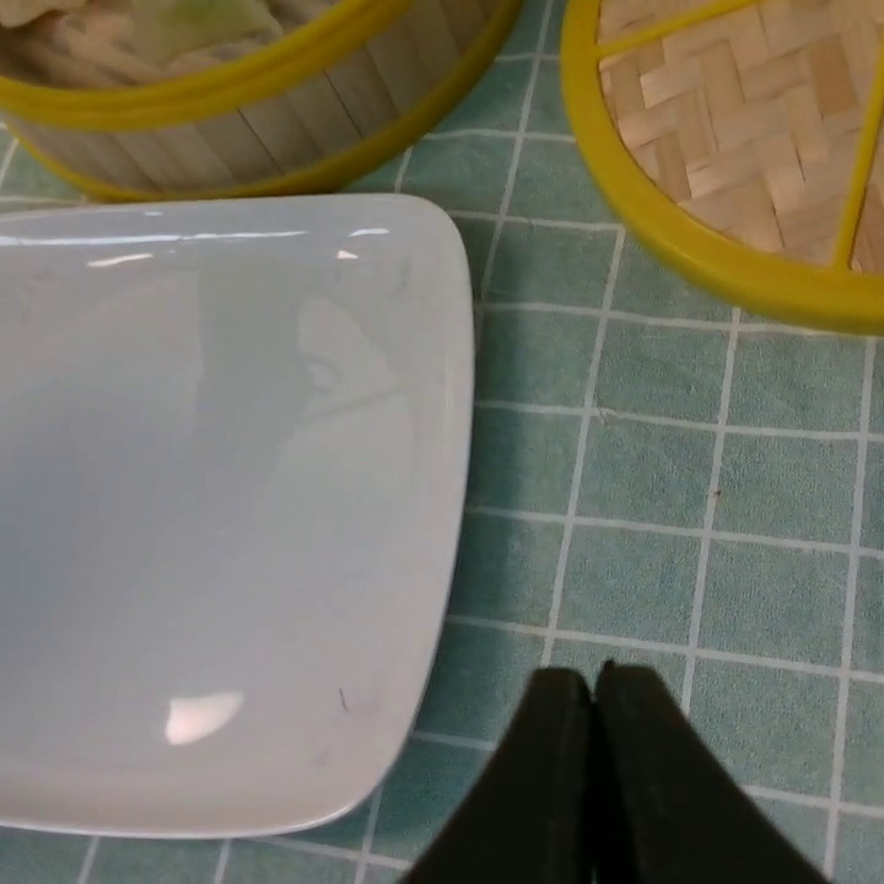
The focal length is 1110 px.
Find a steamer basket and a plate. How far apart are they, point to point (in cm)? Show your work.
Steamer basket: pixel (287, 114), depth ≈ 42.2 cm
Plate: pixel (123, 642), depth ≈ 40.1 cm
Offset across the image ≈ 20.3 cm
Depth offset = 42.2 − 40.1 = 2.1 cm
Distance = √(offset across the image² + depth offset²) = √(20.3² + 2.1²) = 20.4 cm
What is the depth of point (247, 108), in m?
0.414
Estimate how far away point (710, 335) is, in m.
0.400
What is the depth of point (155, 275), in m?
0.456
